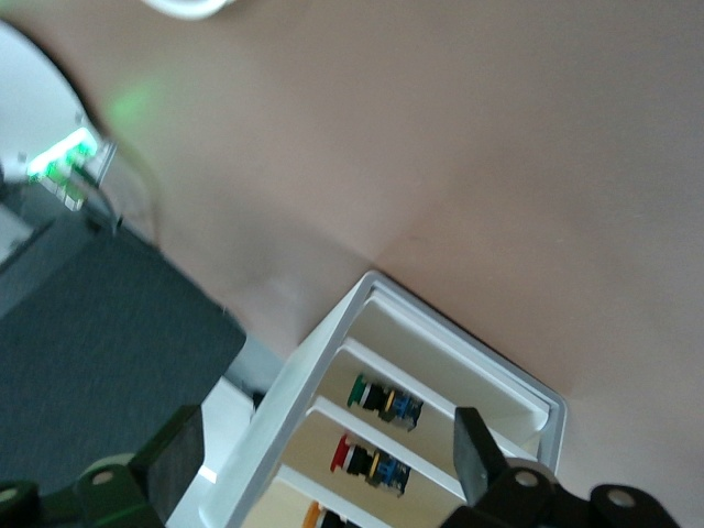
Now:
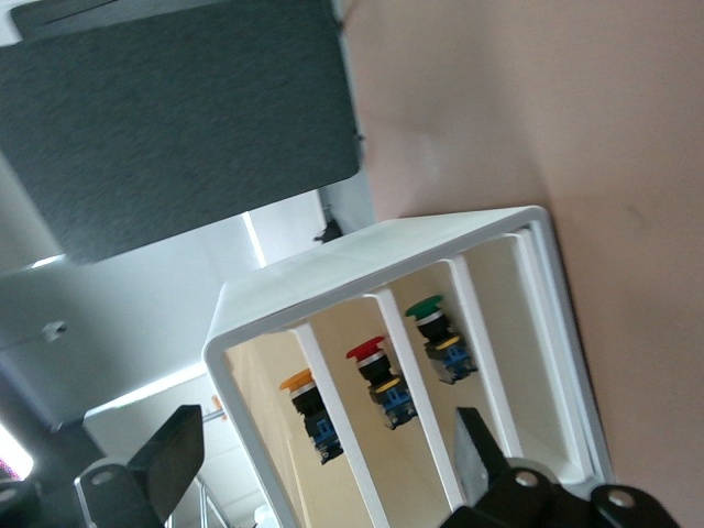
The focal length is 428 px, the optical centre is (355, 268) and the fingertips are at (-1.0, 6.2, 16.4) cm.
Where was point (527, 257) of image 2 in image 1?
[388, 306]
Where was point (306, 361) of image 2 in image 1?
[307, 495]
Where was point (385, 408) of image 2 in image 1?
[386, 483]
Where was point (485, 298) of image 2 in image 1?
[388, 351]
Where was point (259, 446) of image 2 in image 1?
out of view
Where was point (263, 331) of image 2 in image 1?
[254, 499]
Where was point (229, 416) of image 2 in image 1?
out of view
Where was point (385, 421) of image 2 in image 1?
[394, 493]
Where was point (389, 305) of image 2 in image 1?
[330, 407]
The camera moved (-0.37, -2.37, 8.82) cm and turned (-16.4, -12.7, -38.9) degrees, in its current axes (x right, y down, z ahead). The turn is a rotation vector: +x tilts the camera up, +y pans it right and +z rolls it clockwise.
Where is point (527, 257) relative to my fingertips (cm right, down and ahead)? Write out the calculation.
Match in image 1: (388, 306)
Lens distortion: small
With the camera's turn undone = (388, 306) rotated by (16.4, 12.7, 38.9) degrees = (489, 236)
Disparity in x = 489 - 527 = -38 px
Pixels from centre = 489 - 355 = 134 px
Depth = (focal length * move right - pixels from centre * move ahead) / disparity = (428 * (-0.37) - 134 * 8.82) / (-38) = (-158.36 - 1181.88) / (-38) = -1340.24 / (-38) = 35.3 cm
Right of the camera = (x - centre x) * depth / focal length = (527 - 355) * 35.3 / 428 = 14.2 cm
Down from the camera = (y - centre y) * depth / focal length = (257 - 268) * 35.3 / 428 = -0.9 cm
From the fingertips = (right, down, depth) - fingertips = (14.2, -0.9, 35.3) - (-1.0, 6.2, 16.4) = (15.2, -7.1, 18.9) cm
Would closing now pinch that exact spot? no
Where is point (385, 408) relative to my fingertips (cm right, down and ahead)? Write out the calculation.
Match in image 1: (386, 483)
Lens distortion: small
With the camera's turn undone = (386, 483) rotated by (16.4, 12.7, 38.9) degrees = (376, 359)
Disparity in y = 359 - 408 = -49 px
Pixels from centre = 359 - 268 = 91 px
Depth = (focal length * move down - pixels from centre * move ahead) / disparity = (428 * (-2.37) - 91 * 8.82) / (-49) = (-1014.36 - 802.62) / (-49) = -1816.98 / (-49) = 37.1 cm
Right of the camera = (x - centre x) * depth / focal length = (385 - 355) * 37.1 / 428 = 2.6 cm
Down from the camera = (y - centre y) * depth / focal length = (408 - 268) * 37.1 / 428 = 12.1 cm
From the fingertips = (right, down, depth) - fingertips = (2.6, 12.1, 37.1) - (-1.0, 6.2, 16.4) = (3.6, 5.9, 20.7) cm
Would closing now pinch that exact spot? no
